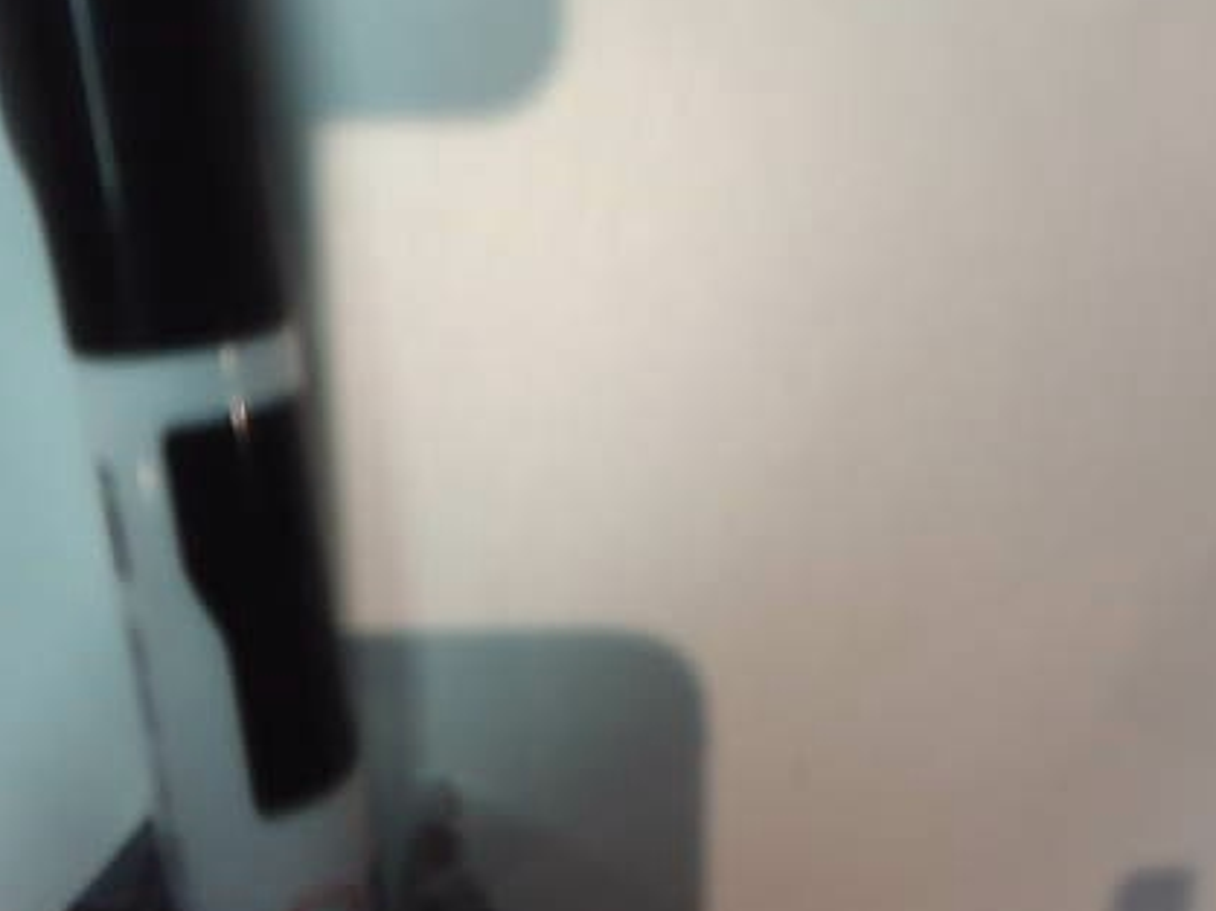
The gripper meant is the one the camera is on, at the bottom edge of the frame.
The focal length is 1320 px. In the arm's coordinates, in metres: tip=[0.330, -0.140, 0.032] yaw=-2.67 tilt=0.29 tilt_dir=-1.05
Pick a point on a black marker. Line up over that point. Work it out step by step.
Black marker: at (176, 382)
Spot straight below the gripper: (288, 882)
Gap right in the picture ≈ -0.008 m
Gap up in the picture ≈ 0.038 m
Picture right, in the arm's axes = (cos(yaw), sin(yaw)) = (cos(-2.67), sin(-2.67)) = (-0.891, -0.454)
Picture up, in the arm's axes = (-sin(yaw), cos(yaw)) = (0.454, -0.891)
Move = gap right · picture right + gap up · picture up = -0.008 · (-0.891, -0.454) + 0.038 · (0.454, -0.891) = (0.024, -0.030) m
Target = tip + move = (0.330, -0.140) + (0.024, -0.030) = (0.354, -0.170) m
Distance to move = √(0.024² + (-0.030)²) = 0.038 m
Already lined up (within 0.02 m)? 0.038 ≥ 0.02, so no
